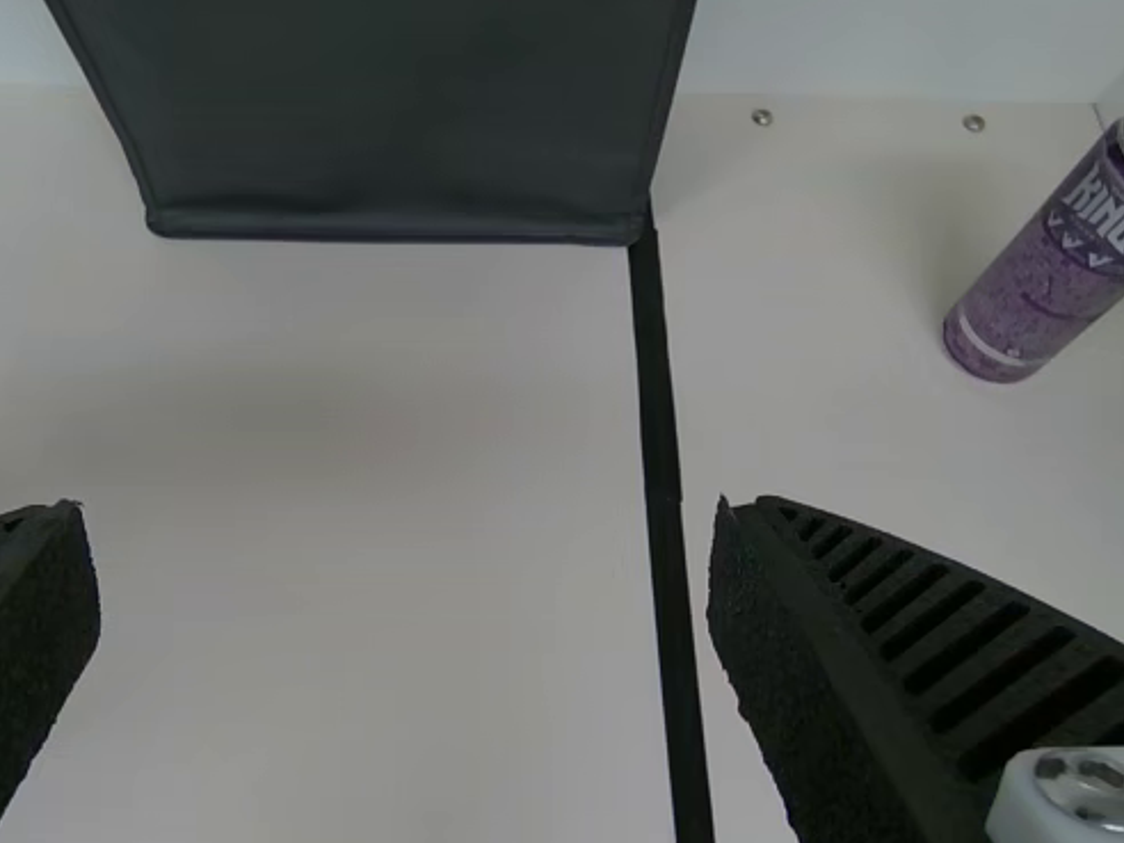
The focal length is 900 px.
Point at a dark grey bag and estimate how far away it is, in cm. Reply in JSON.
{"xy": [307, 78], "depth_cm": 44.3}
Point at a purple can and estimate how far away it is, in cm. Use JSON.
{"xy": [1122, 211], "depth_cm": 38.2}
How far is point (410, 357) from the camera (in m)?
0.50
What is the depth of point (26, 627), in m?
0.10
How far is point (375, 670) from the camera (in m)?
0.43
